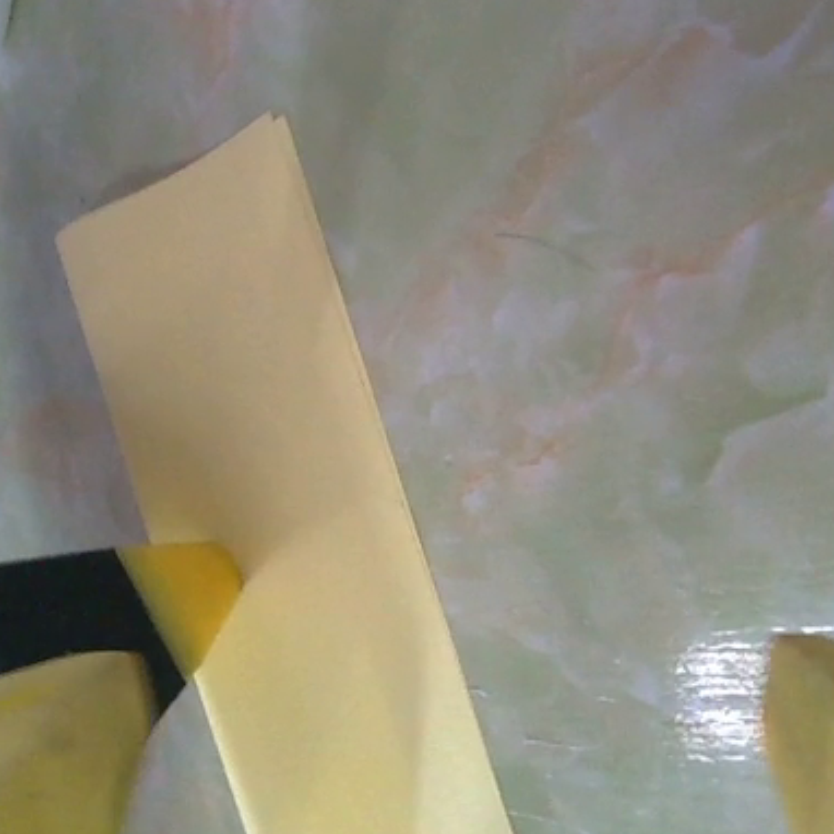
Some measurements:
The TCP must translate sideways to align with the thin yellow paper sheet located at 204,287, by 3 inches left.
